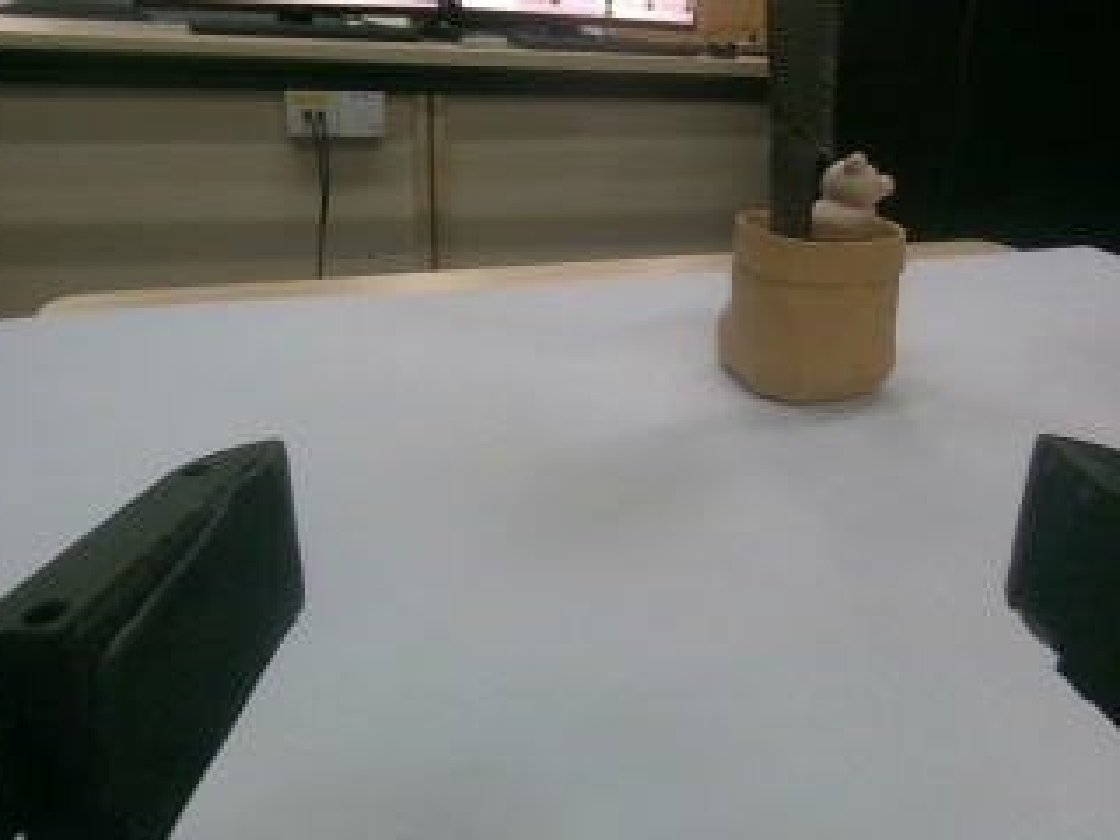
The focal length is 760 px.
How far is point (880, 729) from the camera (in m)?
0.194
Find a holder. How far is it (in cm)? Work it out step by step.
Pixel: (810, 309)
Edge pixels: (731, 268), (898, 286)
Apparent size = sqrt((898 - 731)^2 + (286 - 268)^2) = 168 px
Actual size: about 7.4 cm
Depth = focal length * actual size / apparent size = 760 * 7.4 / 168 = 33.5 cm
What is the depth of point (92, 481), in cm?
26.6
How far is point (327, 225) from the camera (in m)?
1.433
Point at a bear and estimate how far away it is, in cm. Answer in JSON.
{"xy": [852, 194], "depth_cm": 35.2}
